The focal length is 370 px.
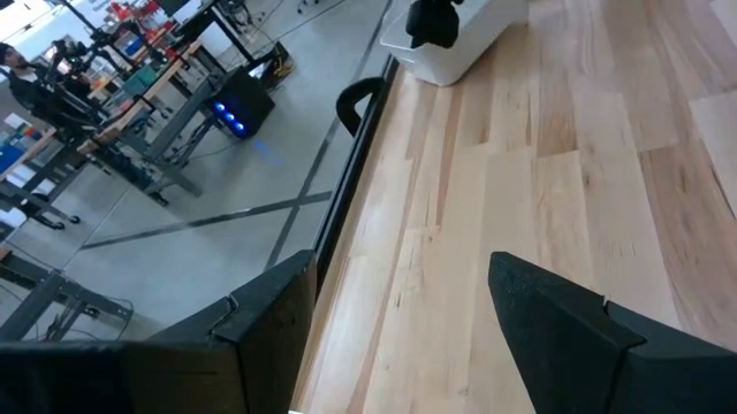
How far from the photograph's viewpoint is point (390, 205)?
0.456 metres

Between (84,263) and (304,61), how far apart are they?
121.84 inches

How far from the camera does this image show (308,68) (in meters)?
3.881

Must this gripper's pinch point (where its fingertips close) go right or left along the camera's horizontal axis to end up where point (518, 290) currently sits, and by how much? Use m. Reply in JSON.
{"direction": "right", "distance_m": 0.025}

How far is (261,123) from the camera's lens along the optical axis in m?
3.525

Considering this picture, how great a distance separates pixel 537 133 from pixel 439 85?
20.9 cm

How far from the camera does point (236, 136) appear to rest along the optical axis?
137.93 inches

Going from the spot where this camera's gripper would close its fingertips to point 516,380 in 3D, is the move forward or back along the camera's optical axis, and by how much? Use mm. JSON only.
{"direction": "forward", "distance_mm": 153}

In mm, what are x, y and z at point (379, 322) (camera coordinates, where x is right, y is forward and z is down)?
(8, 357, 107)

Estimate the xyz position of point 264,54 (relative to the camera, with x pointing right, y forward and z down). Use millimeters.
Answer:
(-1194, 4147, -1741)

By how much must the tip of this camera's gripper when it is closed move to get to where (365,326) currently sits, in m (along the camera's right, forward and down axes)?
(-0.016, 0.253, 0.094)

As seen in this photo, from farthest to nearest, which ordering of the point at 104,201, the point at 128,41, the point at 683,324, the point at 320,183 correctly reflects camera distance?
the point at 104,201, the point at 128,41, the point at 320,183, the point at 683,324

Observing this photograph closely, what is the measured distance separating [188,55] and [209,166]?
1025 millimetres

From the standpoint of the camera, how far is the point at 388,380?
1.030 ft

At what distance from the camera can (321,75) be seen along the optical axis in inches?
138.89

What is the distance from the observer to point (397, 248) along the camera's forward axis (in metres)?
0.405

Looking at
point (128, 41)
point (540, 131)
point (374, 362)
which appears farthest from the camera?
point (128, 41)

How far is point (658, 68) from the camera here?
36.6cm

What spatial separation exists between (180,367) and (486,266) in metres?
0.317

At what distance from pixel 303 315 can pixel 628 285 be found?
261mm

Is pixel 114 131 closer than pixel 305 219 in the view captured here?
No

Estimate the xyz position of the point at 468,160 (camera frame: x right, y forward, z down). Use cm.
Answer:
(11.2, 43.2, -5.8)

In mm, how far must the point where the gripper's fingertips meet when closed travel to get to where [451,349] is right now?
220

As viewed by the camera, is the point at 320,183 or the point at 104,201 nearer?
the point at 320,183

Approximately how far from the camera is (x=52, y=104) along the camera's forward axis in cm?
302.6

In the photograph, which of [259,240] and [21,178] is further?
[21,178]

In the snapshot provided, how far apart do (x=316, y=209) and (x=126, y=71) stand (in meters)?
2.326
